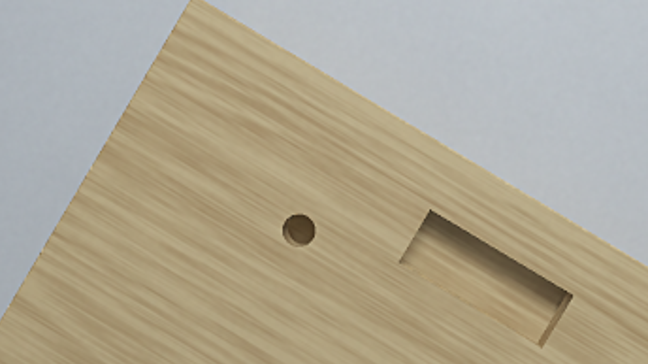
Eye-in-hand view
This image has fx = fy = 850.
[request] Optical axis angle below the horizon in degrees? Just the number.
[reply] 84
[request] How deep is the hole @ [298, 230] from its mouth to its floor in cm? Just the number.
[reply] 1
